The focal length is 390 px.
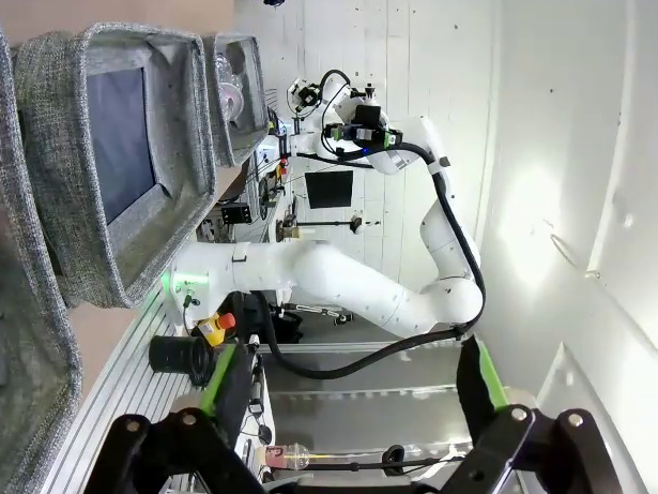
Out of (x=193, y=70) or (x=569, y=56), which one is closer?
(x=193, y=70)

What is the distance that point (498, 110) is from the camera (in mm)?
3109

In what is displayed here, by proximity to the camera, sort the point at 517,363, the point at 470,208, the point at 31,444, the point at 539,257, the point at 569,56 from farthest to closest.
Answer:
the point at 470,208 > the point at 517,363 > the point at 539,257 > the point at 569,56 > the point at 31,444

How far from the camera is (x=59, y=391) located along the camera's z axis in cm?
18.3

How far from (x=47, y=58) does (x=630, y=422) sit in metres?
2.35

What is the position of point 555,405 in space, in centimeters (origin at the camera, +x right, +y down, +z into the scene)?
(152.5, 106.5, 214.6)

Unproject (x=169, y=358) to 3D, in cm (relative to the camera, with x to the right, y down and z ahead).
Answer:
(-33.1, 23.0, 73.6)

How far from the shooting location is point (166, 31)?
314 mm

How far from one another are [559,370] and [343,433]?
172.9 centimetres

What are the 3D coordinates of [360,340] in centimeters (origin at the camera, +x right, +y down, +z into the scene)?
(31.8, 95.3, 388.6)

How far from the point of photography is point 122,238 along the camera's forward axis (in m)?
0.38

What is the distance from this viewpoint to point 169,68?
0.43 metres

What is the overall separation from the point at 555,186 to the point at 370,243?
77.25 inches

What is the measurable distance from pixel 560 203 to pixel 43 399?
8.745 feet

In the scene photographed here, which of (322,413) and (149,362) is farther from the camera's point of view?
(322,413)

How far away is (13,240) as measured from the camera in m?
0.16

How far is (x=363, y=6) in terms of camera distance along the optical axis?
2934 millimetres

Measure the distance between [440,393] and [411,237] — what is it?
5.047ft

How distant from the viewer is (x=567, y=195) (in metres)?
2.12

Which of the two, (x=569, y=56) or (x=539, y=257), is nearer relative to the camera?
(x=569, y=56)

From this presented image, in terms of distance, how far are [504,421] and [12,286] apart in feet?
0.81

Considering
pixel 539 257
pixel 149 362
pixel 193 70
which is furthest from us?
pixel 539 257

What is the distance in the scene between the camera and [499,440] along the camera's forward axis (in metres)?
0.08
